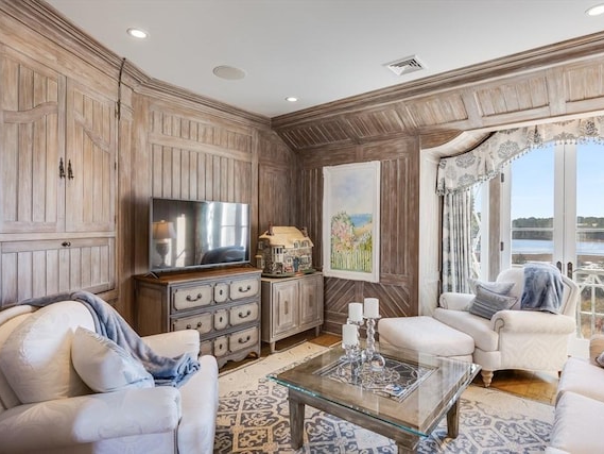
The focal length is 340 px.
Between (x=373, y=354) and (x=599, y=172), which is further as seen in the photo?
(x=599, y=172)

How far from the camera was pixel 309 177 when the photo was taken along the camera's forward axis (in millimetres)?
4815

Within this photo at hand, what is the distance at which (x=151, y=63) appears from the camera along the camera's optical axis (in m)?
2.94

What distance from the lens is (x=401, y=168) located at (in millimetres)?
4040

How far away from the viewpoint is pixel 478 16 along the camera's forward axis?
220 centimetres

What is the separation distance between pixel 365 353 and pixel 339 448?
61 centimetres

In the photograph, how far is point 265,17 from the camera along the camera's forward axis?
227 cm

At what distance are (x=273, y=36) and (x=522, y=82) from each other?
7.11 ft

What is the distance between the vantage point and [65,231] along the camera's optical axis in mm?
2485

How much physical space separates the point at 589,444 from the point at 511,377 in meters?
1.95

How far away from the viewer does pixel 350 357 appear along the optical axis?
7.81 ft

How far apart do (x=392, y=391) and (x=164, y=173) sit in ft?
9.36

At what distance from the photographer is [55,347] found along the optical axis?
5.23 ft

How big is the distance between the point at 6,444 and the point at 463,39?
3.43 meters

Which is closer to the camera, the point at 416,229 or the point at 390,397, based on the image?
the point at 390,397

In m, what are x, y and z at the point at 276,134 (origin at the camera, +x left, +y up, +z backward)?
(0.34, 1.25, -4.68)

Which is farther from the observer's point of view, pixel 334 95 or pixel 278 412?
pixel 334 95

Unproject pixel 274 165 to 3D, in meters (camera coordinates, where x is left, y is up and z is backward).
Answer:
(0.37, 0.83, -4.67)

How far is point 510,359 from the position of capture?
2985 mm

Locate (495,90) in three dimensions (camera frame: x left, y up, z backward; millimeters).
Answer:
(-1784, 1253, -3119)

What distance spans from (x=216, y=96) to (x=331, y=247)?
2297mm

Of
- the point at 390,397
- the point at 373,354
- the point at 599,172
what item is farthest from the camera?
the point at 599,172

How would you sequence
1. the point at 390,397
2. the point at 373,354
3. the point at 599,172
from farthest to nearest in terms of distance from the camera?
the point at 599,172 → the point at 373,354 → the point at 390,397
